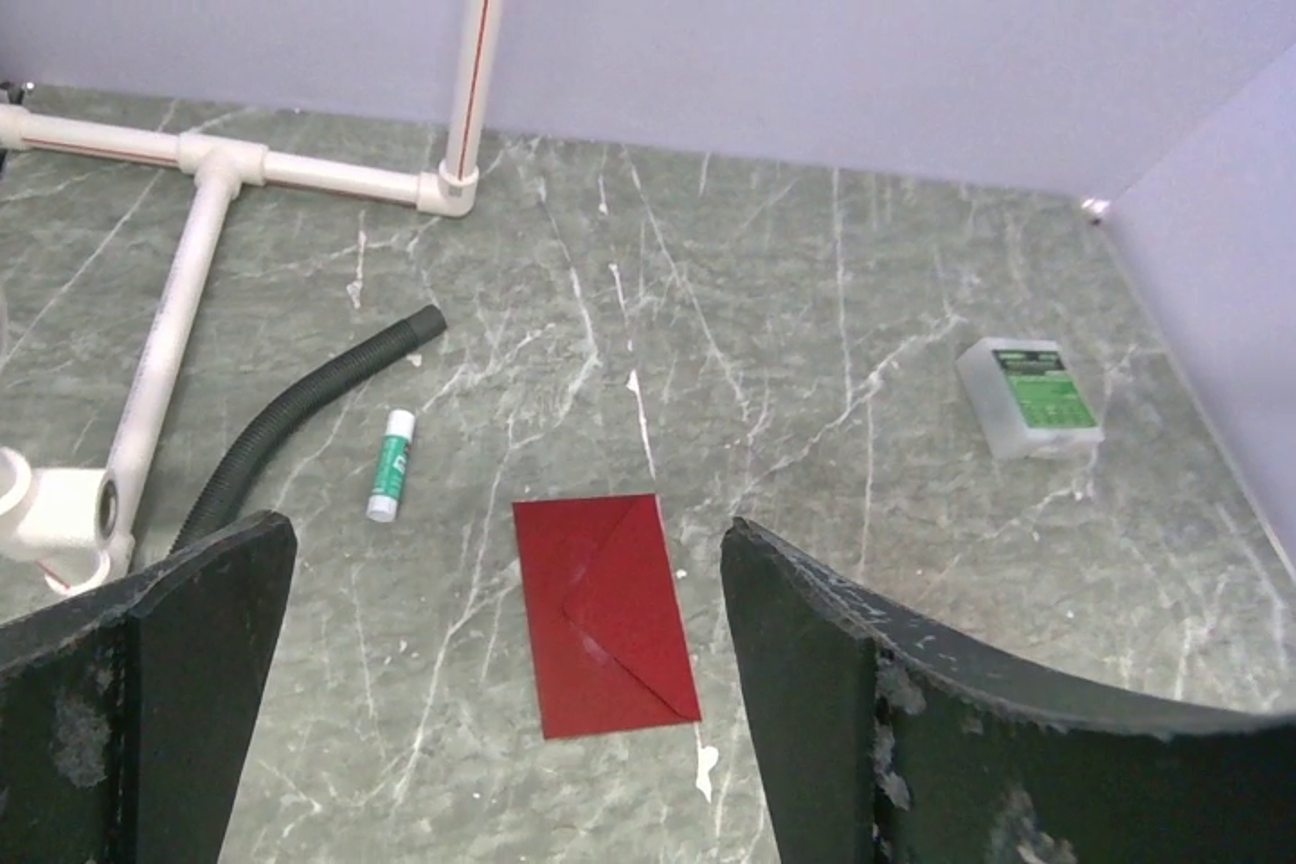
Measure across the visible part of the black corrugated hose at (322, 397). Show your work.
Actual size ≈ 23.0 cm
Opposite edges: (184, 522), (419, 310)
Apparent size = √((419 − 184)² + (522 − 310)²) = 316 px
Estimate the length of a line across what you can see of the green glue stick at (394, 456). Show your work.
Actual size ≈ 8.3 cm
Opposite edges: (379, 520), (405, 411)
Apparent size = √((405 − 379)² + (520 − 411)²) = 112 px
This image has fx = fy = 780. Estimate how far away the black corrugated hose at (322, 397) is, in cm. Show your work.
Distance from the camera = focal length × actual size ÷ apparent size = 780 × 23.0 ÷ 316 = 56.8 cm
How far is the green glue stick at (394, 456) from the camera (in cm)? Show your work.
Distance from the camera = focal length × actual size ÷ apparent size = 780 × 8.3 ÷ 112 = 57.8 cm
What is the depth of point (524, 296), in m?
0.662
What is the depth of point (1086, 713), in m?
0.058
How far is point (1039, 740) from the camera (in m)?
0.055
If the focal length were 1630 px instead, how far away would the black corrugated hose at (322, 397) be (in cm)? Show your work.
Distance from the camera = focal length × actual size ÷ apparent size = 1630 × 23.0 ÷ 316 = 118.6 cm
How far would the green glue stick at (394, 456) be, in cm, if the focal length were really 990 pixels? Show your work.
Distance from the camera = focal length × actual size ÷ apparent size = 990 × 8.3 ÷ 112 = 73.4 cm
